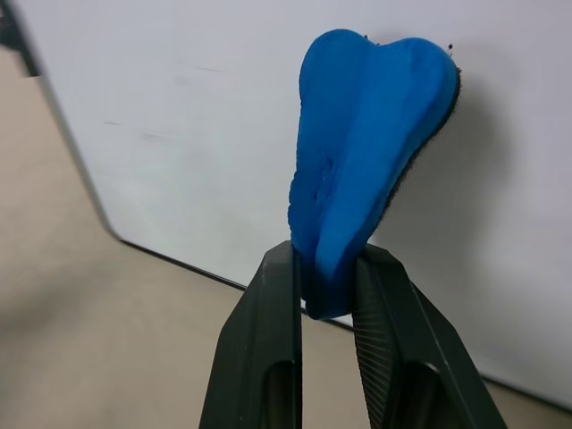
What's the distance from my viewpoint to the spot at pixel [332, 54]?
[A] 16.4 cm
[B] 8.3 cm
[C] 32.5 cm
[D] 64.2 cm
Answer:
B
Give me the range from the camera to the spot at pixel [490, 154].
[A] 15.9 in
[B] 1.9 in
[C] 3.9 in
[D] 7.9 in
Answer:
C
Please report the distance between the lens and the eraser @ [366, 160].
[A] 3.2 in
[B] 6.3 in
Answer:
A
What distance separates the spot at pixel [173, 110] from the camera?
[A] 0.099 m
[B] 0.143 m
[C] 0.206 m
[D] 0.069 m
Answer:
B
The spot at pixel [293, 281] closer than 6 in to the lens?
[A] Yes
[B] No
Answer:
A
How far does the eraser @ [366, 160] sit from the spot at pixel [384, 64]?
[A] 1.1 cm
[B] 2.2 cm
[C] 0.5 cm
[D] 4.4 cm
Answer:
B
